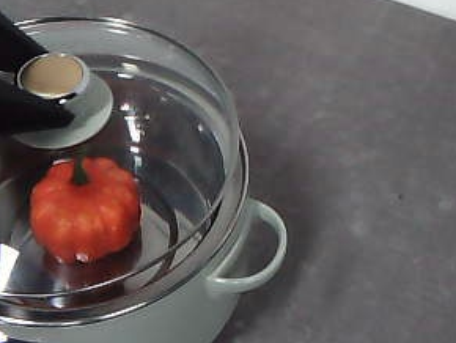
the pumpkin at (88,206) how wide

approximately 8.1 centimeters

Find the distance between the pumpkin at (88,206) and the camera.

approximately 51.6 centimeters

